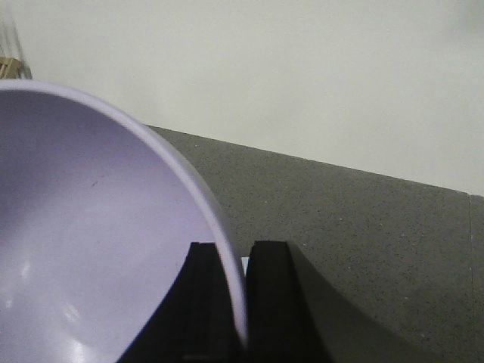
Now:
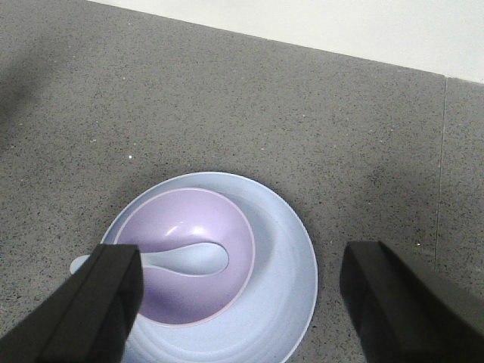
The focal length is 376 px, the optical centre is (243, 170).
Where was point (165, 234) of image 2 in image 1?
hidden
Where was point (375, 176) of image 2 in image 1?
[410, 274]
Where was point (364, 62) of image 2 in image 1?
[392, 179]
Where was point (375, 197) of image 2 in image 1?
[411, 293]
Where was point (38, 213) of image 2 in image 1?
hidden
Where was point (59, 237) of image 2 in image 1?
hidden
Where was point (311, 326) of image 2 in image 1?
out of view
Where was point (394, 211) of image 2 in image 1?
[430, 306]
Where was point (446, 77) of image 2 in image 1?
[469, 194]
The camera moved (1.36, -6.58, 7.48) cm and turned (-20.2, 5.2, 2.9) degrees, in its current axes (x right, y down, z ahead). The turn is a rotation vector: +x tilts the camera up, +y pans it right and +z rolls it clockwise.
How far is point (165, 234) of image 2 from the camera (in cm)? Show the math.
In image 1: hidden, so can't triangulate
Depth ≈ 39.6 cm
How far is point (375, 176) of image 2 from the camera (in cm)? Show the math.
In image 1: (410, 274)
Lens distortion: small
Without the rotation = (410, 274) rotated by (20.2, -5.2, -2.9) degrees = (368, 130)
Disparity in y = 130 - 176 = -46 px
Pixels from centre = 130 - 170 = -40 px
Depth = (focal length * move down - pixels from centre * move ahead) / disparity = (376 * (-6.58) - (-40) * 7.48) / (-46) = (-2474.08 - (-299.2)) / (-46) = -2174.88 / (-46) = 47.3 cm
